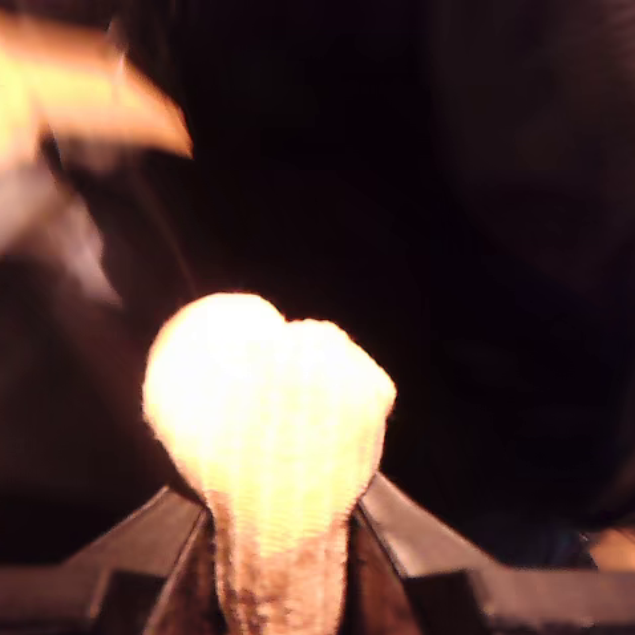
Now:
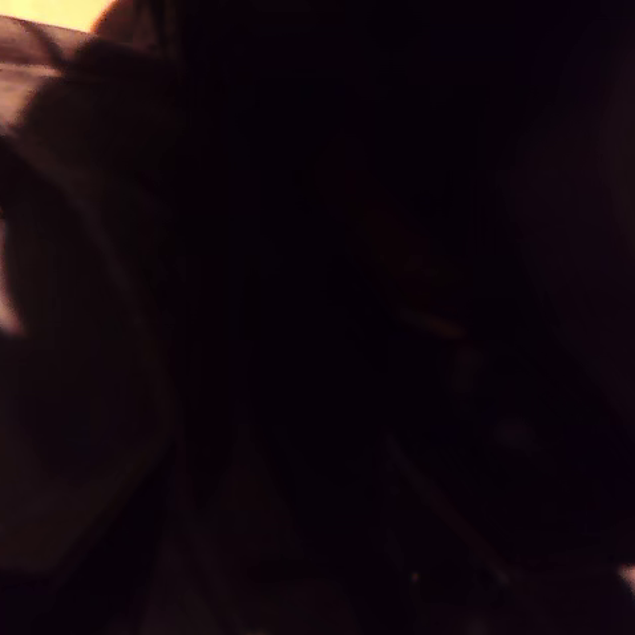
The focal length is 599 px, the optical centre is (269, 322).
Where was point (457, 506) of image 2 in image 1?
on the gripper
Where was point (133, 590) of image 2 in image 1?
on the gripper
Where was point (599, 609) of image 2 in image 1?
on the gripper
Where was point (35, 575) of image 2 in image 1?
on the gripper
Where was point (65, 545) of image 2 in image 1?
on the gripper
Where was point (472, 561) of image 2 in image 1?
on the gripper
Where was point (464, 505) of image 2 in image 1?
on the gripper
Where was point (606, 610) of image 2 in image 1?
on the gripper
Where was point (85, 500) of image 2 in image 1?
on the gripper
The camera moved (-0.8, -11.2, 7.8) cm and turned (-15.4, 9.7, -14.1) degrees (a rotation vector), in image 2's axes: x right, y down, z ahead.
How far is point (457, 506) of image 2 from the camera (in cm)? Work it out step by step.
Same point in image 1: it moves with the camera, so can't triangulate
Depth by eye ≈ 9.5 cm
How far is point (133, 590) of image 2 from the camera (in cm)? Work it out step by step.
Same point in image 1: it moves with the camera, so can't triangulate
Depth by eye ≈ 10.4 cm
